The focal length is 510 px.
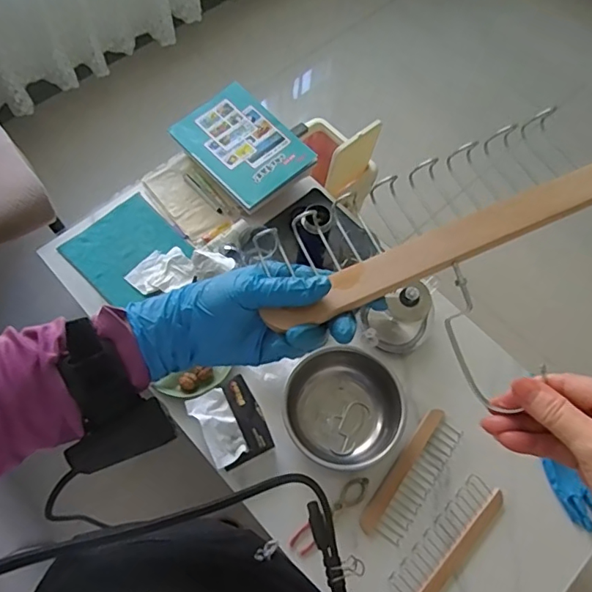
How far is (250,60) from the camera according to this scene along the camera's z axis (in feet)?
7.143

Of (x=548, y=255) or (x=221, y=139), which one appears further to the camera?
(x=548, y=255)

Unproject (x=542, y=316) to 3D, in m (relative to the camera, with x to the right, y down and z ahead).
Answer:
(0.803, 0.066, 1.655)

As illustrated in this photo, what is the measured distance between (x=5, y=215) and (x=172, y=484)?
0.698 m

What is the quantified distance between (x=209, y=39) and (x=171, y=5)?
20.2 centimetres

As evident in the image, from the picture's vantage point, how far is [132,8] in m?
1.813

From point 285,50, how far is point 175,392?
1784 mm

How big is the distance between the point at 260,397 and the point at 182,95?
1.605 metres

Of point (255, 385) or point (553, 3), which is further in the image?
point (553, 3)

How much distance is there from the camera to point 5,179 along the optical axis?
46.24 inches

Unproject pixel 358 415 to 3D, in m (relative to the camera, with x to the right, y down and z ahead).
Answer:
(0.123, 0.233, 0.996)

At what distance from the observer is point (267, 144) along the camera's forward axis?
1182 mm

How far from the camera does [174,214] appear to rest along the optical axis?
1.184m

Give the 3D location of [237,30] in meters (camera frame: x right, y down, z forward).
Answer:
(-0.238, -1.084, 2.074)

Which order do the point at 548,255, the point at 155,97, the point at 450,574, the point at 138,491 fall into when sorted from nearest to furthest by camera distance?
the point at 450,574
the point at 138,491
the point at 548,255
the point at 155,97

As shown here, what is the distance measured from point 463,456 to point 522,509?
0.440 ft

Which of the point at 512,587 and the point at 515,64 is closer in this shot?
the point at 512,587

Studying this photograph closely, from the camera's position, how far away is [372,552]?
2.955ft

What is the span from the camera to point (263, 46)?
2169 millimetres

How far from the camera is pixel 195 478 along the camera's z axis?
1.134 metres

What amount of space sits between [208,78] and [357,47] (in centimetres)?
68.8

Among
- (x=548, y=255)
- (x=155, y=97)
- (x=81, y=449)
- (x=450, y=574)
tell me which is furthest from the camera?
(x=155, y=97)

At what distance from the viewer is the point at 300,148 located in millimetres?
1173
